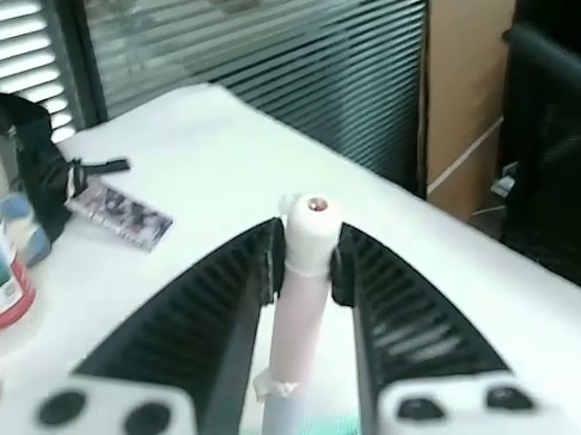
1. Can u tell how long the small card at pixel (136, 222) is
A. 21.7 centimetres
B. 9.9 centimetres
B
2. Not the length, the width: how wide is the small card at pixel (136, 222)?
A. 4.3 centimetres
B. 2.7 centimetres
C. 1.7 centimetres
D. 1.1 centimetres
A
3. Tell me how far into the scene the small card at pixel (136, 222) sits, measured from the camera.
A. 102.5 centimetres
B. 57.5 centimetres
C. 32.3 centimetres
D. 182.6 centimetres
B
